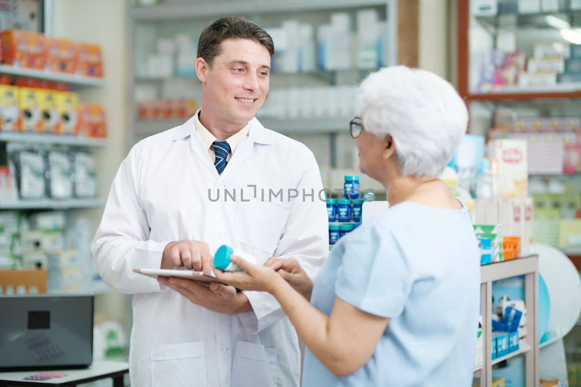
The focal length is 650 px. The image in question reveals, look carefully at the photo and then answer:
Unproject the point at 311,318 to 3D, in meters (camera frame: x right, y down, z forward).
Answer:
(0.04, 0.25, 1.32)

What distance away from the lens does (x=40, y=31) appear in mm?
5273

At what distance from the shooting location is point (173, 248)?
5.62ft

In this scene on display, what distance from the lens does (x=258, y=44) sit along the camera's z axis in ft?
6.54

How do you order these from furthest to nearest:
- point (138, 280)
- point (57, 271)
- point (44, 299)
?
point (57, 271)
point (44, 299)
point (138, 280)

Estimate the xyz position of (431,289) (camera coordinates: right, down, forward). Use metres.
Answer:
(0.28, 0.19, 1.29)

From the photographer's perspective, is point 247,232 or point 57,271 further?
point 57,271

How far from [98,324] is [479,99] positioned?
3226mm

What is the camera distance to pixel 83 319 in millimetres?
2514

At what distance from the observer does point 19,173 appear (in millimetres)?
4500

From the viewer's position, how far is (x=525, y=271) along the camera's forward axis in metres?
2.72

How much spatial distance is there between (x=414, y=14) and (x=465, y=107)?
11.5 ft

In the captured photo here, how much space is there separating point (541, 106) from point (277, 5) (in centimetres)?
203

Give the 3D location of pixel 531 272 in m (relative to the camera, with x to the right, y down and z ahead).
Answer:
(1.04, 0.34, 2.81)

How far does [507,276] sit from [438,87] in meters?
1.47

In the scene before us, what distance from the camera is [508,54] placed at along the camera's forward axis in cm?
465

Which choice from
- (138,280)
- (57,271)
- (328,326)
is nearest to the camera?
(328,326)

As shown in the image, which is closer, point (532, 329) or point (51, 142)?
point (532, 329)

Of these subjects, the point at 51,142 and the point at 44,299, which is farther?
the point at 51,142

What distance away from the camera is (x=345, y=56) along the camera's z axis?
465 centimetres

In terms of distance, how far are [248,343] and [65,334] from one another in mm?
987

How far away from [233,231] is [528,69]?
3372 mm

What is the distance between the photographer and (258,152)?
203 centimetres
